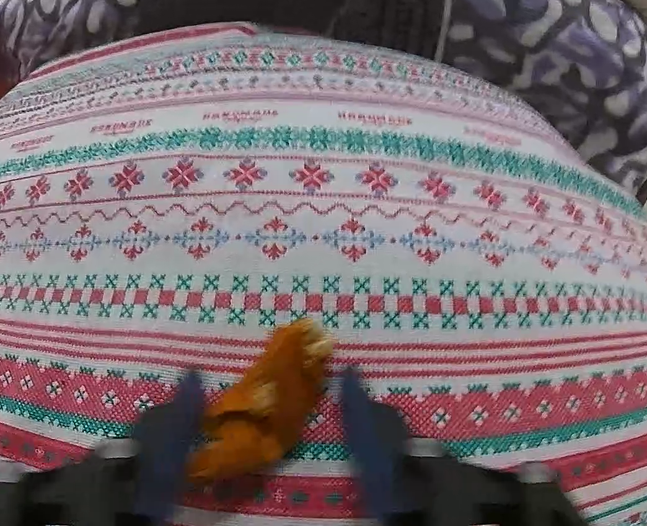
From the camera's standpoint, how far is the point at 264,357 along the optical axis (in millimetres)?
107

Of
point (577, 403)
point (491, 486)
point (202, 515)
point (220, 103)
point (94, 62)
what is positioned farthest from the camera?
point (94, 62)

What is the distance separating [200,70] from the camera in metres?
0.216

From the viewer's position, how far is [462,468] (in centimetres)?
7.2

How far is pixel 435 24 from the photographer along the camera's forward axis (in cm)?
25.7

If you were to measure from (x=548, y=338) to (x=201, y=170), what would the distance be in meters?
0.164

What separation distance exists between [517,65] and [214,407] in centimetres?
33.2

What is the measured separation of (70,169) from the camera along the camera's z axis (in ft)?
0.541

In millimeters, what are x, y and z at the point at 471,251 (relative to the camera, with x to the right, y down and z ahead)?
(61, -5, 149)

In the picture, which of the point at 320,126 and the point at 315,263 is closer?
the point at 315,263

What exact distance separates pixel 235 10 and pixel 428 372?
305mm

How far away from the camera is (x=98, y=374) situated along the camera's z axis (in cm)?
11.8

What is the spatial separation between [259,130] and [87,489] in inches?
6.53

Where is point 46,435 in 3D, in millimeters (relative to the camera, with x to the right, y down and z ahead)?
(-101, 64, 103)

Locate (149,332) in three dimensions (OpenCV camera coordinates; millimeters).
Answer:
(-63, 25, 127)

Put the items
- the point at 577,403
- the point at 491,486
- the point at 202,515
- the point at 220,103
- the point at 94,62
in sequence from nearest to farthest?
1. the point at 491,486
2. the point at 202,515
3. the point at 577,403
4. the point at 220,103
5. the point at 94,62

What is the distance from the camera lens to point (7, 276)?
0.446 feet

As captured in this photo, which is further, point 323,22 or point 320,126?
point 323,22

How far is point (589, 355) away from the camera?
0.419 feet

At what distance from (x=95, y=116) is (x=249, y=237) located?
0.476 ft

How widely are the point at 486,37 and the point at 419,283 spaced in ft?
0.811

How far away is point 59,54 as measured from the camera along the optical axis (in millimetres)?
278

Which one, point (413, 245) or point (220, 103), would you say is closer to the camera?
point (413, 245)
